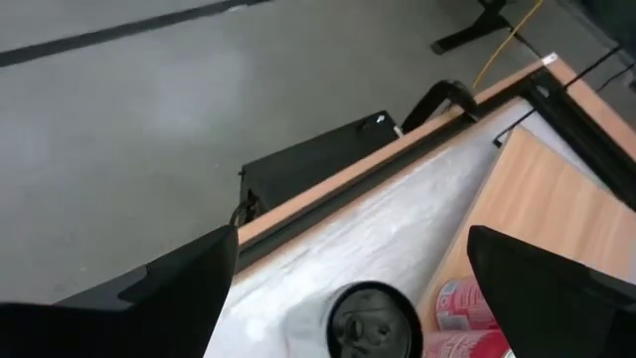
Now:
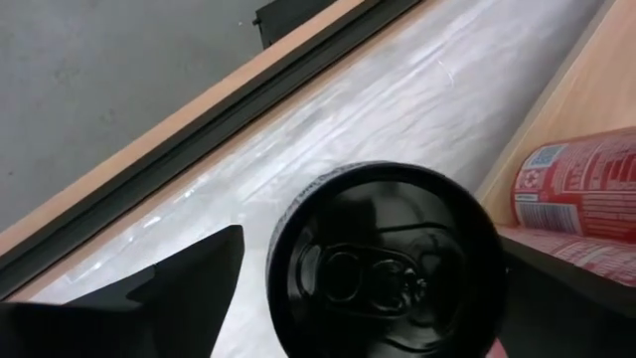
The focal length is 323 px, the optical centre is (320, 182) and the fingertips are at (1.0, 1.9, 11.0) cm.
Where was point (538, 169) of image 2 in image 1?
[447, 295]
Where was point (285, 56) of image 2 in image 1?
[288, 217]
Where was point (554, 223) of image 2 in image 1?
[456, 326]
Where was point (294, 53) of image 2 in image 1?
[292, 217]
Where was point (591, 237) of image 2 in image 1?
[472, 330]
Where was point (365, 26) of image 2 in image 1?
[339, 201]
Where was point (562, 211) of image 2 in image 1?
[461, 320]
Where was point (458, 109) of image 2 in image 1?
[399, 256]
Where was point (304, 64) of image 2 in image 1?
[296, 224]
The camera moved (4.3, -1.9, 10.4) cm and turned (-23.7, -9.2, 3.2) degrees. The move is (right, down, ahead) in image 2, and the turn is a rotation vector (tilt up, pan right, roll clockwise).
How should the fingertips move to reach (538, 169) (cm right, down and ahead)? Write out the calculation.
Same point in image 1: (447, 295)
Lens distortion: small
Without the rotation = (447, 295) rotated by (23.7, 9.2, -3.2) degrees = (506, 151)
Parallax in x = 506 − 538 = -32 px
Pixels from centre = 506 − 320 = 186 px
Depth = (focal length × move right − pixels from centre × move ahead) / parallax = (323 × 4.3 − 186 × 10.4) / (-32) = (1388.9 − 1934.4) / (-32) = -545.5 / (-32) = 17.0 cm
Right of the camera = (x − centre x) × depth / focal length = (538 − 320) × 17.0 / 323 = 11.5 cm
Down from the camera = (y − centre y) × depth / focal length = (169 − 182) × 17.0 / 323 = -0.7 cm
Offset = (right, down, depth) − fingertips = (11.5, -0.7, 17.0) − (1.0, 1.9, 11.0) = (10.5, -2.6, 6.0) cm
Between the fingers? no
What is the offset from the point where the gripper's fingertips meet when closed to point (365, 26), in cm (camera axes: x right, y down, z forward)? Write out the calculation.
Same point in image 1: (339, 201)
Lens distortion: small
Without the rotation = (339, 201) rotated by (23.7, 9.2, -3.2) degrees = (393, 58)
Parallax in y = 58 − 26 = 32 px
Pixels from centre = 58 − 182 = -124 px
Depth = (focal length × move down − pixels from centre × move ahead) / parallax = (323 × (-1.9) − (-124) × 10.4) / 32 = (-613.7 − (-1289.6)) / 32 = 675.9 / 32 = 21.1 cm
Right of the camera = (x − centre x) × depth / focal length = (365 − 320) × 21.1 / 323 = 2.9 cm
Down from the camera = (y − centre y) × depth / focal length = (26 − 182) × 21.1 / 323 = -10.2 cm
Offset = (right, down, depth) − fingertips = (2.9, -10.2, 21.1) − (1.0, 1.9, 11.0) = (1.9, -12.1, 10.1) cm
Between the fingers? no
